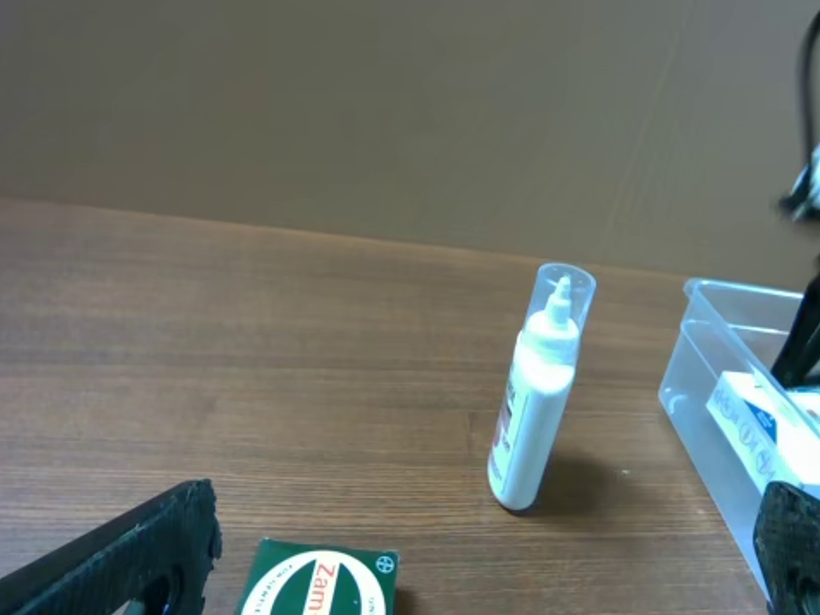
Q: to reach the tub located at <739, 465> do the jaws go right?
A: yep
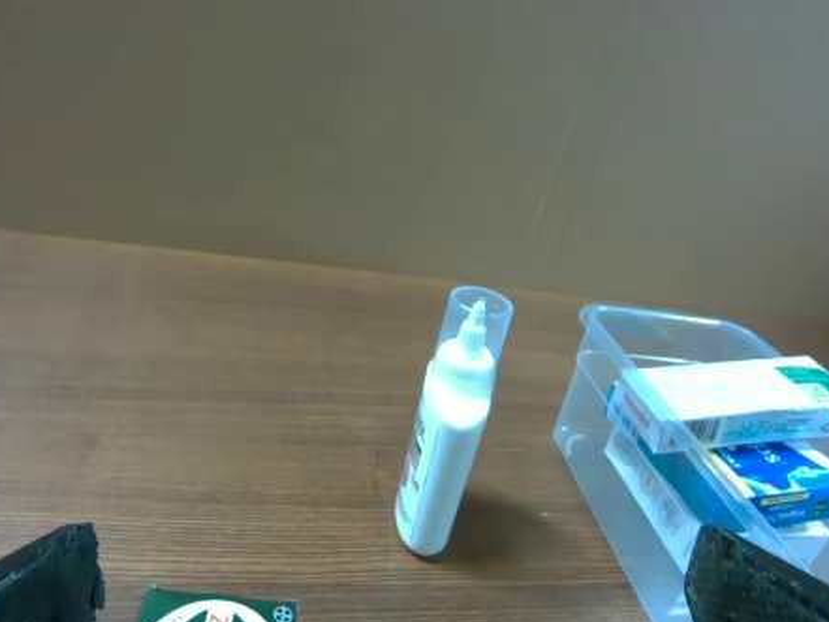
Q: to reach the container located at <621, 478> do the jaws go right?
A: yep
